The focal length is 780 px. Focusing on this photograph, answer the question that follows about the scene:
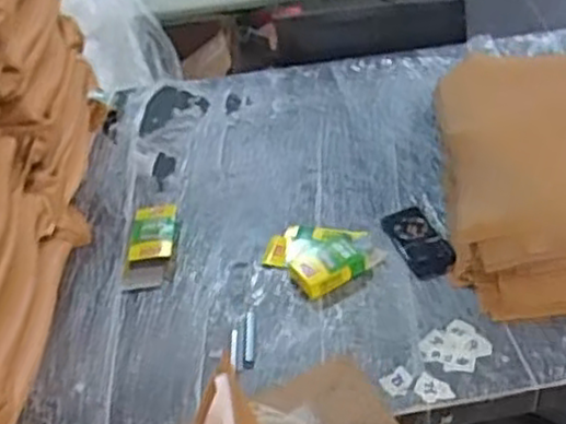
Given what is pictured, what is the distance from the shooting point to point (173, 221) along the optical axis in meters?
1.50

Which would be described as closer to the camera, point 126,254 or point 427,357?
point 427,357

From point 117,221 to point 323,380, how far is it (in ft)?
2.76

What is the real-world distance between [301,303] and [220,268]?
178mm

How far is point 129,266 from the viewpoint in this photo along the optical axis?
4.655 ft

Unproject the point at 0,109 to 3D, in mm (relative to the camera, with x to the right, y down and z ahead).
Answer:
(-433, -159, 1325)

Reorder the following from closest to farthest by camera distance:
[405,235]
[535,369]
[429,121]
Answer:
[535,369] → [405,235] → [429,121]

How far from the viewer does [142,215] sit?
4.867ft

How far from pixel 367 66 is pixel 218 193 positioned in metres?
0.53

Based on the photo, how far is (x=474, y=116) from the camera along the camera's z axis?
1.37 meters

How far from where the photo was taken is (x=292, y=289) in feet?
4.32

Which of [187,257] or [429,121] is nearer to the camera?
[187,257]

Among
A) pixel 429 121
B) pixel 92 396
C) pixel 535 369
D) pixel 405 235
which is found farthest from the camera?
pixel 429 121

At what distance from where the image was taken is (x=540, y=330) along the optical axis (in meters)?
1.16

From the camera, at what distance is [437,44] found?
1.90 meters

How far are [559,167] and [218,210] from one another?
643mm

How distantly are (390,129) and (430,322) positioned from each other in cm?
57.2

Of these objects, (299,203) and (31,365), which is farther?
(299,203)

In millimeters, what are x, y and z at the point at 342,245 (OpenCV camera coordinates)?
(104, 57, 1336)

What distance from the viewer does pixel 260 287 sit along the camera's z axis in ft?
4.41

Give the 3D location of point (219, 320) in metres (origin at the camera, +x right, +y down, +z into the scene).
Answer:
(-0.099, 0.179, 1.302)

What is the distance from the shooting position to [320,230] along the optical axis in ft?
4.70

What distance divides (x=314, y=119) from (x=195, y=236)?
422mm
